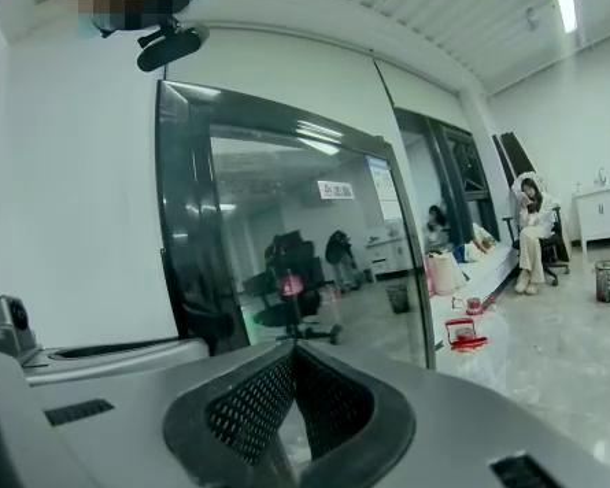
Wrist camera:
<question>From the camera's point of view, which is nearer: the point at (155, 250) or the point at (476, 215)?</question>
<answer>The point at (155, 250).</answer>
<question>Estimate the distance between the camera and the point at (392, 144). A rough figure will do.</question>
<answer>About 1.5m.</answer>
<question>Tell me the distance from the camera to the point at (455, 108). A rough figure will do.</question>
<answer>About 2.2m.</answer>
